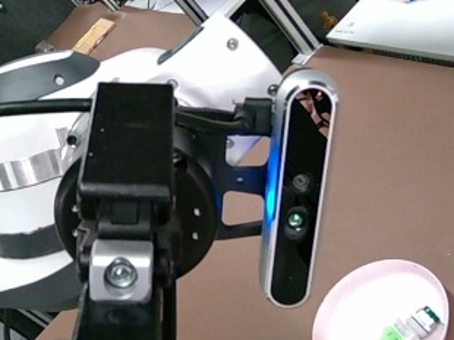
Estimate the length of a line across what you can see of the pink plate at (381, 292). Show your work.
Real span ≈ 17.2 cm
Opposite edges: (314, 324), (447, 324)
Span in pixels = 447 − 314 = 133 px
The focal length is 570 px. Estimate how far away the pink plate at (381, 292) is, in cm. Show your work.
Distance from the camera = focal length × real span / span in pixels = 570 × 17.2 / 133 = 73.7 cm
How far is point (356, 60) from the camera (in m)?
1.157
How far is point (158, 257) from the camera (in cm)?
14.8
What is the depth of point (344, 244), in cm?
86.4
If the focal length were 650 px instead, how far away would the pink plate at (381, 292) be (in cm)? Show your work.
Distance from the camera = focal length × real span / span in pixels = 650 × 17.2 / 133 = 84.1 cm
